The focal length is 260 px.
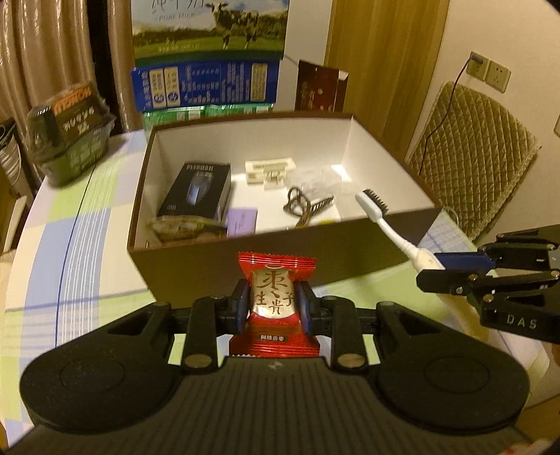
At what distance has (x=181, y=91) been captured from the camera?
0.428m

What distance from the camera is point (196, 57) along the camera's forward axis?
38.4 centimetres

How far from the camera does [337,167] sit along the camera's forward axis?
0.509 m

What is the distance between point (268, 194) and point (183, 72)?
27.8 centimetres

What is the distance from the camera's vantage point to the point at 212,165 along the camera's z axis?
0.407 m

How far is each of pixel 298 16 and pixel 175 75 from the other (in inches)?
21.02

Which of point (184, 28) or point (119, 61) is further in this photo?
point (119, 61)

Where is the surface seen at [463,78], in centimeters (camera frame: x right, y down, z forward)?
(68.0, -51.9, 64.5)

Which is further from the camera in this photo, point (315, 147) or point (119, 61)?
point (119, 61)

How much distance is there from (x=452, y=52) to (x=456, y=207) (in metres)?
0.592

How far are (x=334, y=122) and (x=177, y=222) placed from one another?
1.077ft

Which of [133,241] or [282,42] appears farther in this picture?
[282,42]

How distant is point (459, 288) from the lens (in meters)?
0.146

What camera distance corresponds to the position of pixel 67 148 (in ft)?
1.197

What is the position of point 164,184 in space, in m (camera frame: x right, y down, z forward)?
(-0.184, -0.064, 0.402)

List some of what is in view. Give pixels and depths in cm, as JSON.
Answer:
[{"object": "snack bag", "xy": [179, 228], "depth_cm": 25.0}, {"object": "toothbrush", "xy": [371, 207], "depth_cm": 20.9}, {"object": "red candy packet", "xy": [275, 301], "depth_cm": 13.7}, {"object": "checked tablecloth", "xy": [70, 252], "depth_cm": 31.6}, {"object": "dark snack tub", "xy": [72, 130], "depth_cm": 36.3}, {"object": "quilted chair", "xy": [473, 147], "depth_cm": 66.5}]

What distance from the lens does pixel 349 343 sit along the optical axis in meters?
0.068

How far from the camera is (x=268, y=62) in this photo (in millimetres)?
414
